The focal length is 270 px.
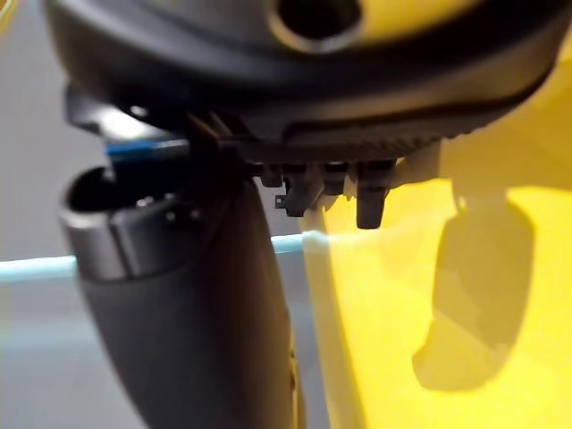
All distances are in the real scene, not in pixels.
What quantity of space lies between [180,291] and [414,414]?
160 mm

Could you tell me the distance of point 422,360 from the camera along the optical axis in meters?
0.138

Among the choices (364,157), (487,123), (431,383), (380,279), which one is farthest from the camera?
(380,279)

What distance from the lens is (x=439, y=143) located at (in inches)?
4.64

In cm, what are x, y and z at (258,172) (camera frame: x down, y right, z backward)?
(-1.6, -1.1, -8.9)

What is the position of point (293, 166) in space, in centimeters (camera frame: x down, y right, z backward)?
(-2.0, 0.1, -10.1)

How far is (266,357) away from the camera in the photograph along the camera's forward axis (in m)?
0.066

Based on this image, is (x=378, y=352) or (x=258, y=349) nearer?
(x=258, y=349)

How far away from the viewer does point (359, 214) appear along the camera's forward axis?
0.439 feet

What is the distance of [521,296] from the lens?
3.53 inches

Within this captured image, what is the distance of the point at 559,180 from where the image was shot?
0.274 ft

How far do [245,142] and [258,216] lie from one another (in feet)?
0.061

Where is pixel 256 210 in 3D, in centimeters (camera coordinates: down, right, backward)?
(-0.2, -0.9, -6.6)

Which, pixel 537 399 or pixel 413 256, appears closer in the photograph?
pixel 537 399

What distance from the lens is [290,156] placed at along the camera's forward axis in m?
0.076

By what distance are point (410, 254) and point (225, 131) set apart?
0.382 ft

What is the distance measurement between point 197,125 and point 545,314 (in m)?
0.114

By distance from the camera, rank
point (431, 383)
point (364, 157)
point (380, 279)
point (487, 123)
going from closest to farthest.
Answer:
point (487, 123), point (364, 157), point (431, 383), point (380, 279)

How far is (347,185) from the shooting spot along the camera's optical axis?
0.414ft

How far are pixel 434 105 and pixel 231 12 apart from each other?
4.3cm

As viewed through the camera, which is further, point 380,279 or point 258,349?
point 380,279

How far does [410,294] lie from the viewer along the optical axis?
0.143m
